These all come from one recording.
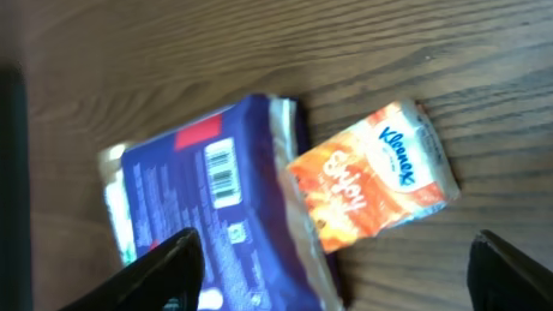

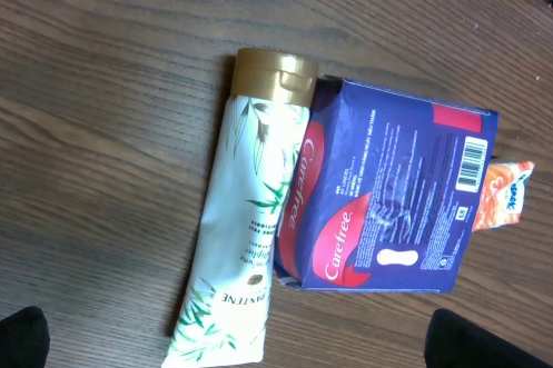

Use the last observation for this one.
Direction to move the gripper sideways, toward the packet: right.
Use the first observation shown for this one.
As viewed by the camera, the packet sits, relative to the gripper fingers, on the right.
